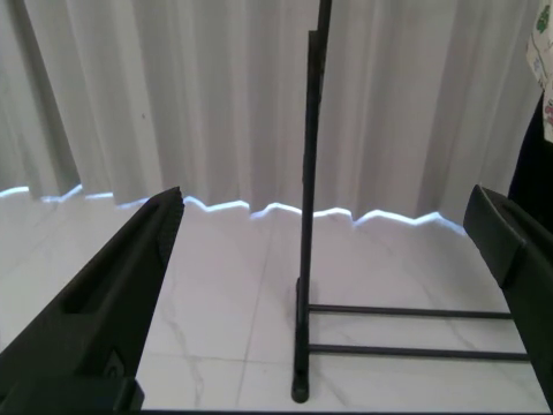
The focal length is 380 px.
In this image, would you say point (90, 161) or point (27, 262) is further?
point (90, 161)

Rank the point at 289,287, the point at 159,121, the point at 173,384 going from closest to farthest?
1. the point at 173,384
2. the point at 289,287
3. the point at 159,121

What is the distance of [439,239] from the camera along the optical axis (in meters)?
1.385

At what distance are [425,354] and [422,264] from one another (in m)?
0.390

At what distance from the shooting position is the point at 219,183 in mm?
1512

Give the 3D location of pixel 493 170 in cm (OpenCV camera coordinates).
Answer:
(81.4, -14.0, 135.8)

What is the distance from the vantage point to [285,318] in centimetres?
104.7

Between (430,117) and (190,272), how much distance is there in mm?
982

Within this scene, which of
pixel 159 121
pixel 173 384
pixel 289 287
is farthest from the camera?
pixel 159 121

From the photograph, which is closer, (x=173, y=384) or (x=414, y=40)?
(x=173, y=384)

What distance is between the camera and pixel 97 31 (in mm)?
1272

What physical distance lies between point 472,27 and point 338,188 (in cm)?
71.8

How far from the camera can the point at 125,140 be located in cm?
145.7

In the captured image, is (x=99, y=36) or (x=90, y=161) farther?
(x=90, y=161)

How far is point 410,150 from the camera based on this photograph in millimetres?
1381

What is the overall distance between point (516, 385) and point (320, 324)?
0.498 meters

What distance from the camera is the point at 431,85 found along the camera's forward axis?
1255mm

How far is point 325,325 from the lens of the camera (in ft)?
3.366

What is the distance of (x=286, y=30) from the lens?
4.039 ft

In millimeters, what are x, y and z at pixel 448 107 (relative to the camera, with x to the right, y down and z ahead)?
(610, -353, 1293)

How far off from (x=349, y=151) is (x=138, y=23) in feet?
2.777

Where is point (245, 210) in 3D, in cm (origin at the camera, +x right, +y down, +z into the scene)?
(-12.2, 1.3, 151.9)

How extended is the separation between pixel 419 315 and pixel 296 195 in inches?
26.57
